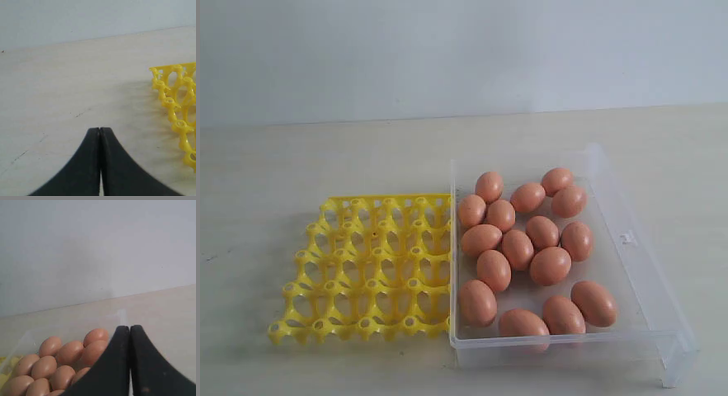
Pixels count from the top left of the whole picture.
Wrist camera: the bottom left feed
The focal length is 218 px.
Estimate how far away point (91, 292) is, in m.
0.719
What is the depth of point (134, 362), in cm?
9.0
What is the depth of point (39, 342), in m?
0.525
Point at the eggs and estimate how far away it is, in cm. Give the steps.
Pixel: (70, 351)
Edges: (63, 345), (75, 361)
Apparent size = √((75 − 63)² + (361 − 345)²) = 20 px
Actual size ≈ 4.0 cm
Distance from the camera = focal length × actual size / apparent size = 218 × 4.0 / 20 = 43.6 cm
